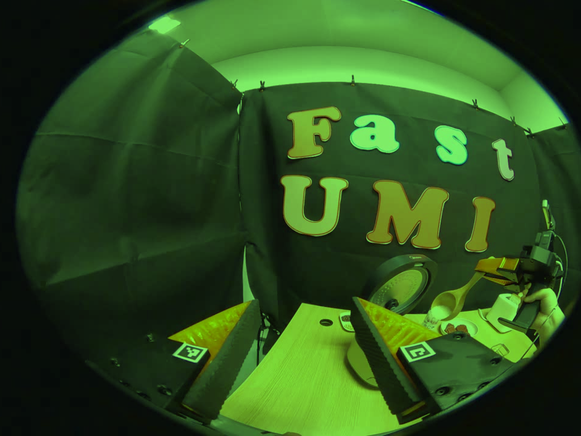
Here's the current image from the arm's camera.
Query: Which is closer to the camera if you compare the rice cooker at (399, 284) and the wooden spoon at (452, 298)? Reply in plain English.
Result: Looks like the wooden spoon.
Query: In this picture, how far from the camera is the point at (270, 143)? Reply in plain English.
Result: 97.1 centimeters.
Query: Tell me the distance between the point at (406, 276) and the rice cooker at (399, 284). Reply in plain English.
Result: About 3.3 centimeters.
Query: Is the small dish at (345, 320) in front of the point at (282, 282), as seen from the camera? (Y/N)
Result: Y
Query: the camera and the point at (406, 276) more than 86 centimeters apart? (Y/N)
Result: N
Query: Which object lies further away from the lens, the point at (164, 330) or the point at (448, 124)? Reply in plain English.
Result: I think the point at (448, 124).
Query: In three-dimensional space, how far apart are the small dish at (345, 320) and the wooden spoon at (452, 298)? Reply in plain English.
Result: Roughly 53.4 centimeters.
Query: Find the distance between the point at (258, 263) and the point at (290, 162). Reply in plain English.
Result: Close to 64.7 centimeters.
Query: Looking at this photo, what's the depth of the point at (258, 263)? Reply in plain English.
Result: Approximately 105.9 centimeters.
